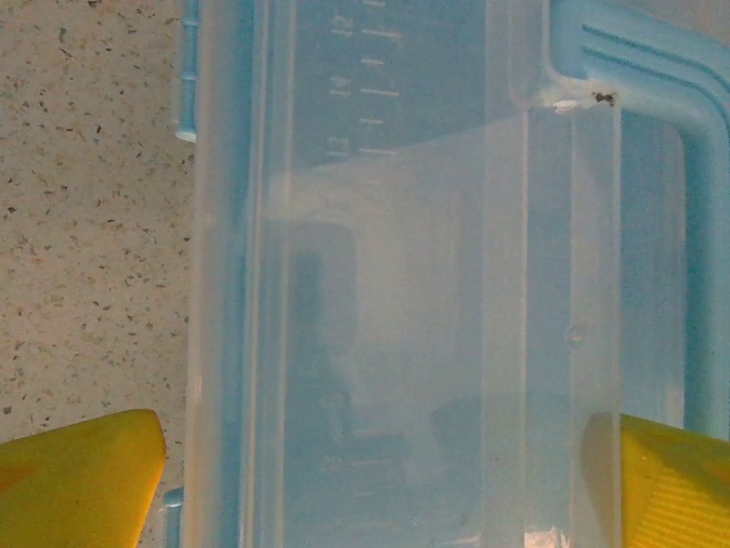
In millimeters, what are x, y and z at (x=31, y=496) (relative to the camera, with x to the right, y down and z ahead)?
(-46, 31, 60)

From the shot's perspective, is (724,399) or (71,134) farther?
(71,134)

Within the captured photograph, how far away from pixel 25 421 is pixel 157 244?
0.084 metres

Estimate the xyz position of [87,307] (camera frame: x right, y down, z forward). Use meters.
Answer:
(-0.111, 0.014, 0.176)

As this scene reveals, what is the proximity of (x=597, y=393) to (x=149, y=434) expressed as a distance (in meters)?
0.090

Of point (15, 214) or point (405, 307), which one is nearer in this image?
point (405, 307)

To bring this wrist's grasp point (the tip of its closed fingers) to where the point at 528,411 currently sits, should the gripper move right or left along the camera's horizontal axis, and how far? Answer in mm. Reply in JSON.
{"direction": "right", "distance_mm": 30}

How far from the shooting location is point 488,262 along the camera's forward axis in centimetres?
8.3

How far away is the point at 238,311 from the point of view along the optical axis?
6.8 cm

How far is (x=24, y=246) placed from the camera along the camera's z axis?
0.565 ft

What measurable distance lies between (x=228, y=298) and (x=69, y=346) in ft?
0.476

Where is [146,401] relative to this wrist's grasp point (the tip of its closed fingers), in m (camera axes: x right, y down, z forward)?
(-0.090, 0.018, 0.086)

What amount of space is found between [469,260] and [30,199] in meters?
0.178

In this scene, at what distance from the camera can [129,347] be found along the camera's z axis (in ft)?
0.587

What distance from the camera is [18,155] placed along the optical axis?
6.81 inches

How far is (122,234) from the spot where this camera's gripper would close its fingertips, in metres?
0.141

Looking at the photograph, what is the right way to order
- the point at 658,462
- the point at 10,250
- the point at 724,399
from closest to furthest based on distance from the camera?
the point at 658,462, the point at 724,399, the point at 10,250

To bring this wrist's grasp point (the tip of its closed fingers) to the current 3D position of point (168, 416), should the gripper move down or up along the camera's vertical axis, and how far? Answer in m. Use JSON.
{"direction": "down", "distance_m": 0.024}

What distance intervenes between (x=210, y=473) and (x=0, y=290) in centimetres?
15.8

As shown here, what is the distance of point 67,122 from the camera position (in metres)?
0.177

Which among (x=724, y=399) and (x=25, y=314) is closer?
(x=724, y=399)

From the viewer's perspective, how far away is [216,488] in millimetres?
67

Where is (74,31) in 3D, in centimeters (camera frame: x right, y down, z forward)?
(-11.8, -9.8, 17.8)

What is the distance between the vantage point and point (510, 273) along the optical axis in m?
0.085

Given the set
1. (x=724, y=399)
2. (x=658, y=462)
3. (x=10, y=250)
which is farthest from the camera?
(x=10, y=250)

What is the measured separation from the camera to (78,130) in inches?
6.99

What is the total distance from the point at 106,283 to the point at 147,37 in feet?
0.341
